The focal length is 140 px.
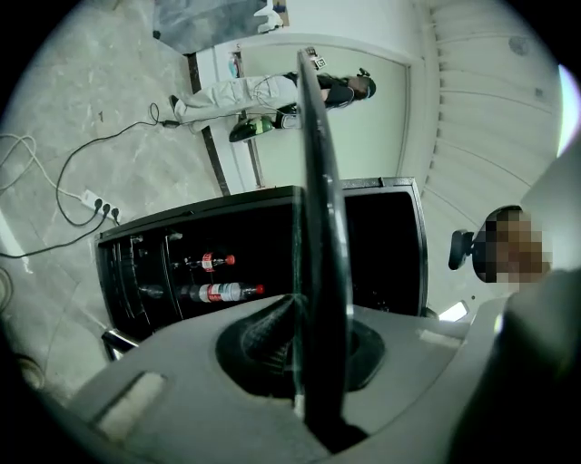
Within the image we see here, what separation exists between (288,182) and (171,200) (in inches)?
50.73

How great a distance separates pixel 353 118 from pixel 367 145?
1.243 feet

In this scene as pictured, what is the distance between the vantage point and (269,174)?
159.3cm

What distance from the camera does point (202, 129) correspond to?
1006 millimetres

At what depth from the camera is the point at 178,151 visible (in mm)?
736

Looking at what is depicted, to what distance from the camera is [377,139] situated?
136.8cm

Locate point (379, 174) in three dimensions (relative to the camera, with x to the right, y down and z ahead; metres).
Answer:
(1.259, -0.782, 1.671)

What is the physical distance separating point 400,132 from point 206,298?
8.093 ft

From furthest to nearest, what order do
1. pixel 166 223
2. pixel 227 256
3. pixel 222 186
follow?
pixel 222 186 → pixel 227 256 → pixel 166 223

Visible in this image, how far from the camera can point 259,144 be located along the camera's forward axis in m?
1.366

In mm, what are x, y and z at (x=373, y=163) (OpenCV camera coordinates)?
(1103, -883, 1571)

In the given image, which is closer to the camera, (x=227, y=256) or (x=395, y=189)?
(x=395, y=189)

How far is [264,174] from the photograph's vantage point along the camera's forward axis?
1589mm

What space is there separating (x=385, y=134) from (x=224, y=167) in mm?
1962

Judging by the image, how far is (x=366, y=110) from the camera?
1156 millimetres

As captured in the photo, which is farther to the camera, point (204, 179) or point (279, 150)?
point (279, 150)

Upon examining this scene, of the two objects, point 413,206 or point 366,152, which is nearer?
point 413,206

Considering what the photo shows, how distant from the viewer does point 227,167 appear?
1271 mm

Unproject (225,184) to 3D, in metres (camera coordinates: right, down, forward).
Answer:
(-0.722, -0.498, 1.391)

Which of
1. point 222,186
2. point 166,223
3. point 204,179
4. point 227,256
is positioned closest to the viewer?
point 166,223

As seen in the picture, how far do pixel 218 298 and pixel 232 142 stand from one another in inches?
52.60

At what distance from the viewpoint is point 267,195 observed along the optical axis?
22.7 centimetres

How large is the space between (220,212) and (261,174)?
59.91 inches
